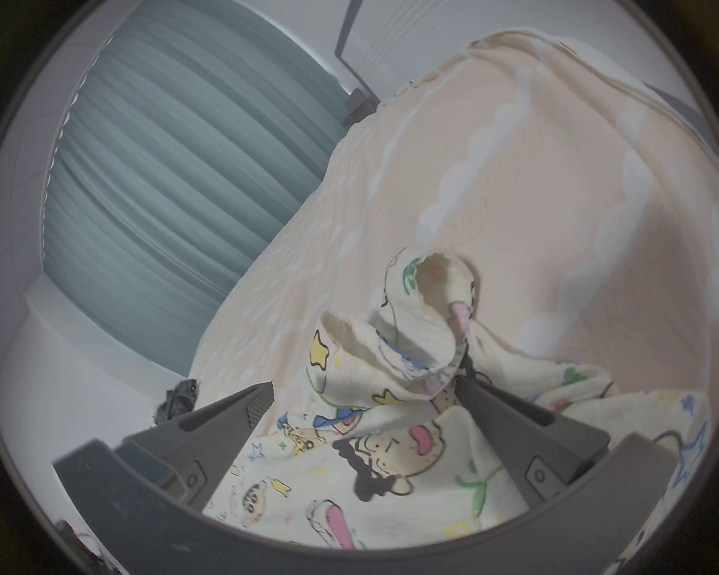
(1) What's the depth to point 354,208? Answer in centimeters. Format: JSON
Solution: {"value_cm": 19.1}
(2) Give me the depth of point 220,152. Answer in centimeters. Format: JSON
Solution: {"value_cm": 90.0}
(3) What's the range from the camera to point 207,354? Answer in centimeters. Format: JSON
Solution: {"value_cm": 72.4}
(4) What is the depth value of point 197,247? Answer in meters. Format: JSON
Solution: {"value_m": 1.174}
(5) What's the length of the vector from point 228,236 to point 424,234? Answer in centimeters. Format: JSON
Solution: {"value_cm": 151.3}
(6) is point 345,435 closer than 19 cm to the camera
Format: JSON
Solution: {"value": true}
